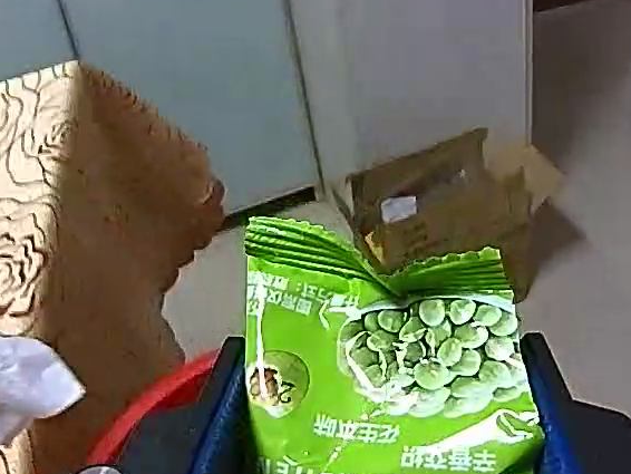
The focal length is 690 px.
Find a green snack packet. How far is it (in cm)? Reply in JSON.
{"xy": [387, 389], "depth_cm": 10.1}
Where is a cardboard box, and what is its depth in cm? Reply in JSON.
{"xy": [467, 193], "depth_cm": 107.2}
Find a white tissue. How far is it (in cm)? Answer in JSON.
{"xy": [21, 379], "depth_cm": 16.0}
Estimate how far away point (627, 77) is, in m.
1.759
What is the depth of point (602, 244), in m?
1.275
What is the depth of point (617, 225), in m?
1.308
